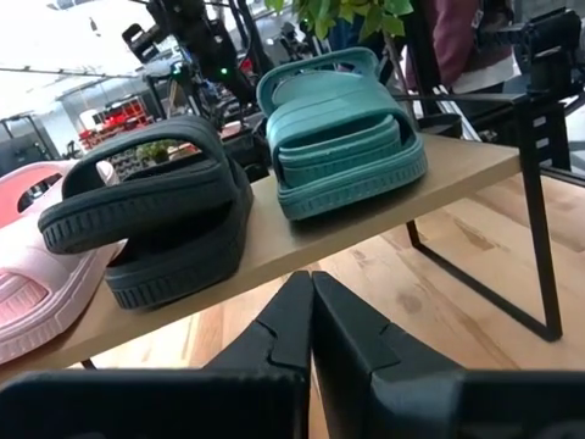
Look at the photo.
> Depth estimate for the surface at (81, 220), please. (Unit: cm) Return JSON.
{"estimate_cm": 18.7}
> Can you tell how far the surface at (224, 55) is from the camera? (Unit: cm) Return JSON.
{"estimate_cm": 60.6}
> The surface at (313, 151) closer than 60 cm to the lens? Return JSON.
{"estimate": true}
> What's nearer the camera in this picture, the surface at (102, 265) or the surface at (256, 346)? Return JSON.
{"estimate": "surface at (256, 346)"}
> Which lies at a shorter distance from the camera: the surface at (350, 318) or the surface at (33, 20)? Return JSON.
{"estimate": "surface at (350, 318)"}
> What's the spatial distance between the surface at (81, 220) and the surface at (350, 318)? (Unit: cm) Return JSON.
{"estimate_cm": 16.0}
> Report the point-to-point distance between the surface at (256, 346) and the surface at (313, 151). (Unit: cm) Return JSON.
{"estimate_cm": 19.9}
